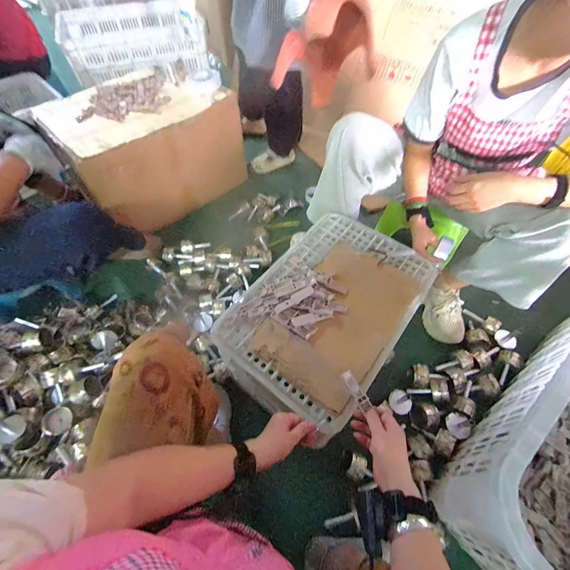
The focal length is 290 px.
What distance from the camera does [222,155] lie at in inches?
50.28

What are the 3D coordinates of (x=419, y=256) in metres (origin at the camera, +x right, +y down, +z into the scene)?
(0.367, -0.078, 0.785)

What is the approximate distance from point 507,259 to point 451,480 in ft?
1.849

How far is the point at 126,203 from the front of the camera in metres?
1.085

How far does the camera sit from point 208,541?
373 millimetres

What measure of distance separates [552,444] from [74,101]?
1.847 metres

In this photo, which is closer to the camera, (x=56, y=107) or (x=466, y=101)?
(x=466, y=101)

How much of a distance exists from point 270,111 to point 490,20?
1.051 metres

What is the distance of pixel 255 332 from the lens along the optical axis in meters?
0.648

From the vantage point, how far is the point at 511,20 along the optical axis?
560 millimetres

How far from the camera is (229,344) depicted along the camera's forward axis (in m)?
0.645

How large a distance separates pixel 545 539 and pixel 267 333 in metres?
0.775

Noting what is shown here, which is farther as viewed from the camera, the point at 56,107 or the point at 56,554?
the point at 56,107

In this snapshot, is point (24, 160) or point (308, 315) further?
point (24, 160)

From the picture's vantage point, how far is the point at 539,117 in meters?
0.636

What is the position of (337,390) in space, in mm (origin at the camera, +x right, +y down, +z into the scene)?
(104, 209, 569)

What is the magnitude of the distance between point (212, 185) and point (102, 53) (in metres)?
0.953

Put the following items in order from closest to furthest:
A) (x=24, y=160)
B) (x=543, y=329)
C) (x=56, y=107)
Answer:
(x=24, y=160)
(x=56, y=107)
(x=543, y=329)

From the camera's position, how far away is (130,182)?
1043mm

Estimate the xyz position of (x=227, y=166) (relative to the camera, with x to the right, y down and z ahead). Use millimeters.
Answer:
(-266, -550, 1340)

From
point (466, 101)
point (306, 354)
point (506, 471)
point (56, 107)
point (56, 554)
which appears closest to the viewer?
point (56, 554)

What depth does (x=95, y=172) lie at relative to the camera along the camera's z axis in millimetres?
928

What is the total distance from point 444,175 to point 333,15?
0.559m
